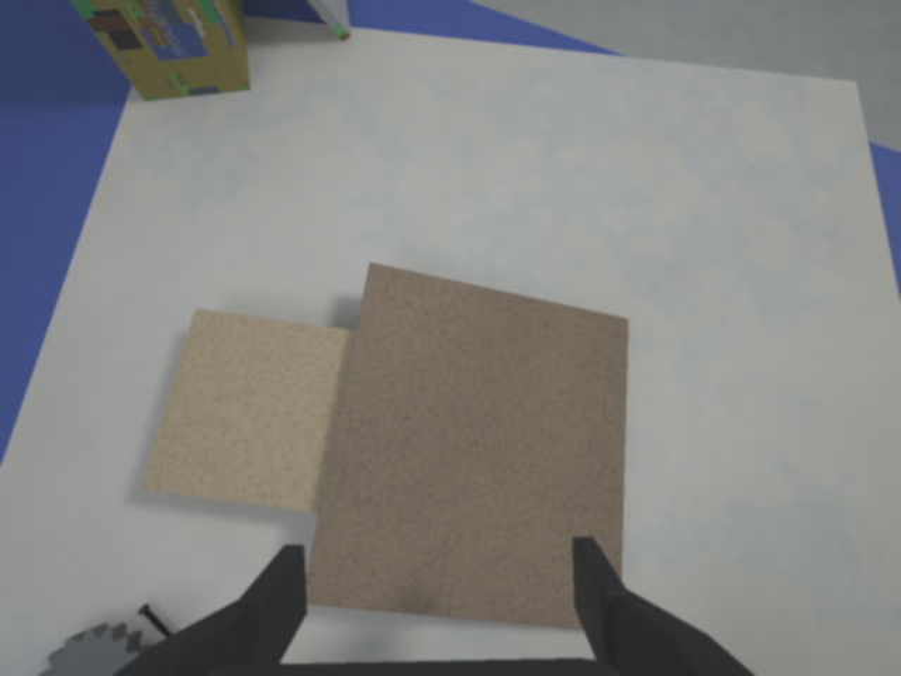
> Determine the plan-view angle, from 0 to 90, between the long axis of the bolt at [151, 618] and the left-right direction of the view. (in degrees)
40
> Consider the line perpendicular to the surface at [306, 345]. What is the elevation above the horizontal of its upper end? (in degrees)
90
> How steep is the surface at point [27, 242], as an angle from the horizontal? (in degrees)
0
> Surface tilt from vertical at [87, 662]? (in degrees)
90
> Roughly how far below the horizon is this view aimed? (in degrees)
73
